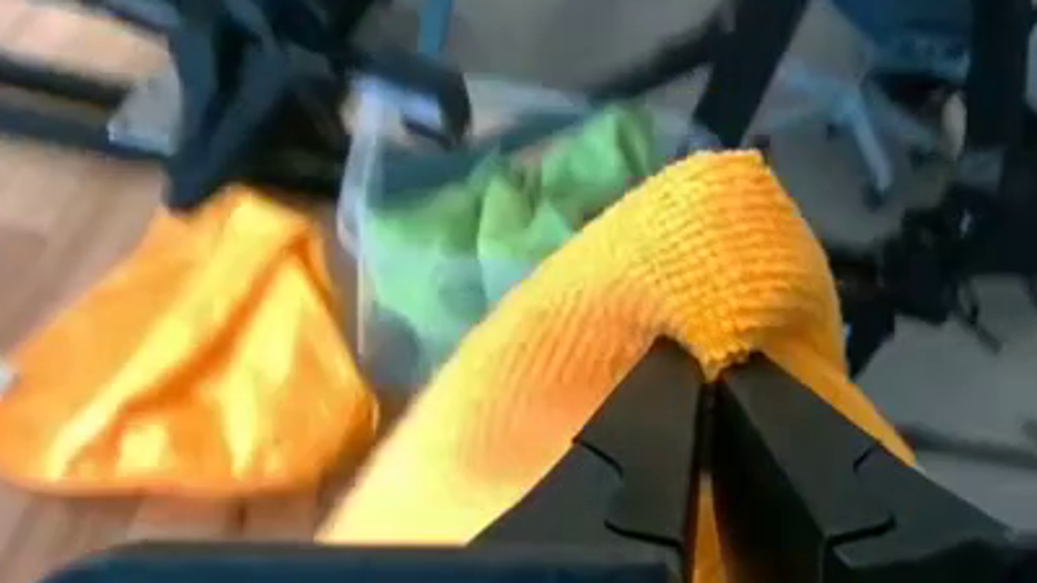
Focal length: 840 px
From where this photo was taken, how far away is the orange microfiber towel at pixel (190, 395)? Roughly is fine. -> 20 inches, roughly.
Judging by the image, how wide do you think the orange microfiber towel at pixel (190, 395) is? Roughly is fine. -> Around 8 inches across.
